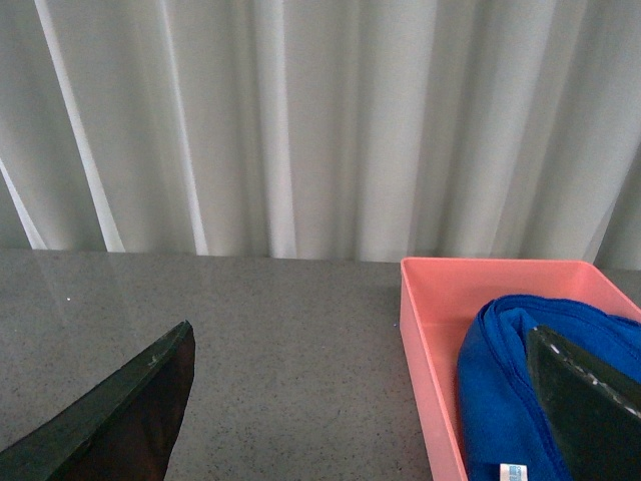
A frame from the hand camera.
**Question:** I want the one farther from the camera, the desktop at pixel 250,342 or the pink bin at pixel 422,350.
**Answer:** The desktop.

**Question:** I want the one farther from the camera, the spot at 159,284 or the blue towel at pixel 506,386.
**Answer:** The spot at 159,284.

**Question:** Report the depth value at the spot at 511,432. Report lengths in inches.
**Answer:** About 14.3 inches.

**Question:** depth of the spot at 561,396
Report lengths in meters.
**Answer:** About 0.085 meters.

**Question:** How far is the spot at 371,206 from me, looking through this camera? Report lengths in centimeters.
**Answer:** About 67.7 centimeters.

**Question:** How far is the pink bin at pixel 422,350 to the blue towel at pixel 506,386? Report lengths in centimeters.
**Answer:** About 9.3 centimeters.

